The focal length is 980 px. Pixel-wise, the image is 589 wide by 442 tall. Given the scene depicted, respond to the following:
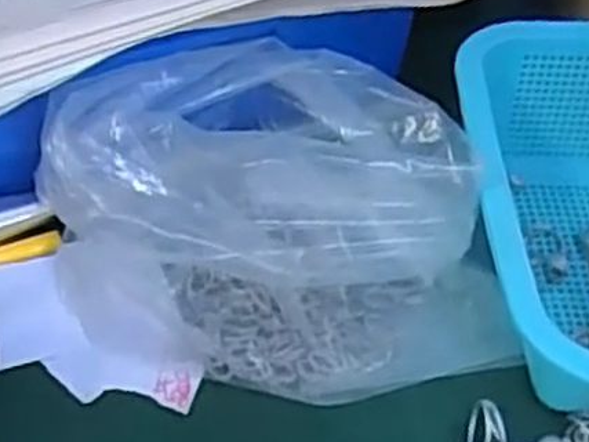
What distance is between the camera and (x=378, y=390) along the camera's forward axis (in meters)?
0.408

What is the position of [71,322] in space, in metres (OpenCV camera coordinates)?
(-0.094, 0.042, 0.410)

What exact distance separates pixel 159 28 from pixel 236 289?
0.386ft

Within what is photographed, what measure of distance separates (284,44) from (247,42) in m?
0.017

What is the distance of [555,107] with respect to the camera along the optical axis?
18.50 inches

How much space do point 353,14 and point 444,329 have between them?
0.464 ft

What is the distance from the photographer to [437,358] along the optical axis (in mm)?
418

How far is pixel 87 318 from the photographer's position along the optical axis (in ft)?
1.338

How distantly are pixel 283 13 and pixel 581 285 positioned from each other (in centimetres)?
17.9

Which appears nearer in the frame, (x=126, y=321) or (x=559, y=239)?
(x=126, y=321)

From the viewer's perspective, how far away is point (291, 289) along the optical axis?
0.423 meters

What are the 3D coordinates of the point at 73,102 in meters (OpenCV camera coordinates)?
(-0.089, -0.048, 0.392)

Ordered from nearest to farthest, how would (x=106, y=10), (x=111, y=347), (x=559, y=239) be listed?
(x=106, y=10)
(x=111, y=347)
(x=559, y=239)

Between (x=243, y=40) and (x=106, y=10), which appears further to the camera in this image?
(x=243, y=40)

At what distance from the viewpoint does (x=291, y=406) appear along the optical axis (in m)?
0.398

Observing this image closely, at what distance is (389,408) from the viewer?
403 millimetres

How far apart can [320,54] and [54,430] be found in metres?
0.191

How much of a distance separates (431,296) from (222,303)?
0.091 metres

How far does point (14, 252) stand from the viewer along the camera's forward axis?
17.07 inches

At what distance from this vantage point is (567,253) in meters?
0.449

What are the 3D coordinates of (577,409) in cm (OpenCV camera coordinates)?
(11.4, 7.6, 39.8)

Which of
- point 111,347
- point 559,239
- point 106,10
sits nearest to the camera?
point 106,10

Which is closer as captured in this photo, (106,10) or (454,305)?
(106,10)
